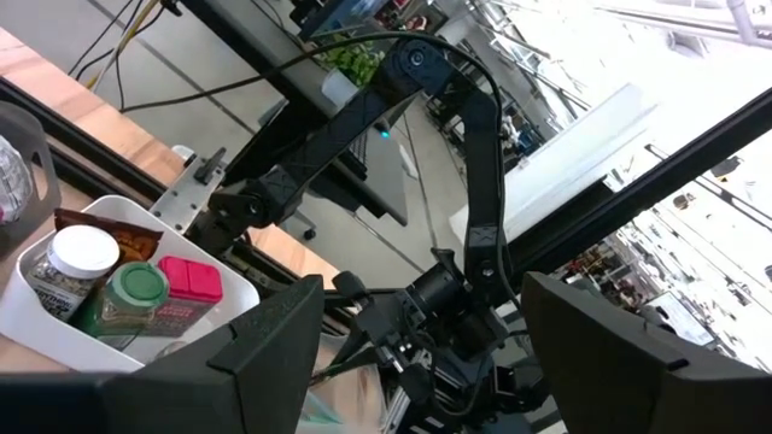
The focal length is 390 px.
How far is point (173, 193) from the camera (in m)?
0.543
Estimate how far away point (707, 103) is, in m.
3.274
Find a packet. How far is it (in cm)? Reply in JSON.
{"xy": [138, 240], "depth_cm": 34.9}
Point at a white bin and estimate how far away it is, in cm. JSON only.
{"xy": [30, 326], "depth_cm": 31.7}
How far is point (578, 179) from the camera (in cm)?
395.1
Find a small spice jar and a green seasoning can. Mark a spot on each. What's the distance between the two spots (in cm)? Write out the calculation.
Small spice jar: pixel (81, 254), depth ≈ 30.4 cm
Green seasoning can: pixel (116, 314), depth ≈ 32.0 cm
Offset across the image ≈ 5.3 cm
Depth offset = 32.0 − 30.4 = 1.6 cm
Total distance = √(offset across the image² + depth offset²) = √(5.3² + 1.6²) = 5.5 cm
